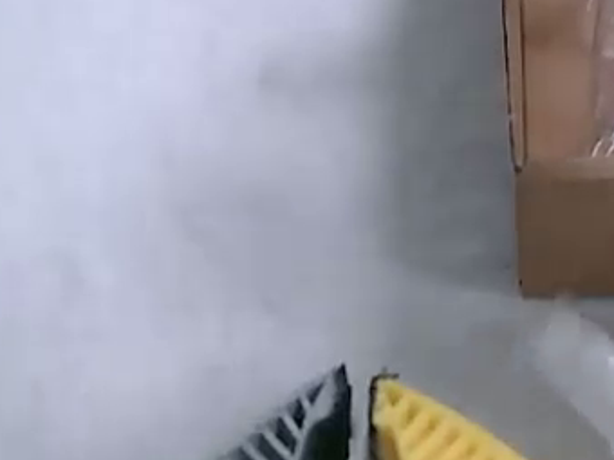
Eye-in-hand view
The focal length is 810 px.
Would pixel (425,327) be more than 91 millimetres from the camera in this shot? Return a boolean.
true
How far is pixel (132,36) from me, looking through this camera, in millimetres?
234
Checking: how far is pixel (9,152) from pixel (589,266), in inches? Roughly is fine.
6
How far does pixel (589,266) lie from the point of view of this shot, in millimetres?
155
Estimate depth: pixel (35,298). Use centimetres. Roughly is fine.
21
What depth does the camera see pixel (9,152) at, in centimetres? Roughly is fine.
23
